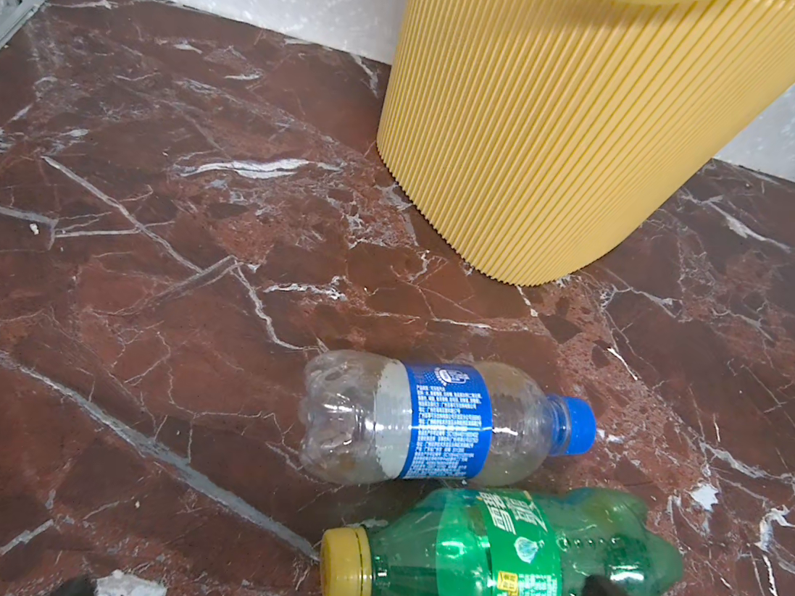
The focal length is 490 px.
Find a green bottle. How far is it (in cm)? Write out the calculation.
Location: (484, 563)
Edge pixels: (321, 568), (682, 566)
Span in the image = sqrt((682 - 321)^2 + (568 - 566)^2) = 361 px
Physical span: about 16.0 cm
Depth = focal length * physical span / span in the image = 490 * 16.0 / 361 = 21.7 cm
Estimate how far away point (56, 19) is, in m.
0.421
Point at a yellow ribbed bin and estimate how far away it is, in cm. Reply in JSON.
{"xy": [562, 101], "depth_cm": 25.5}
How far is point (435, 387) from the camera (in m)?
0.236
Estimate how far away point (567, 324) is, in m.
0.358
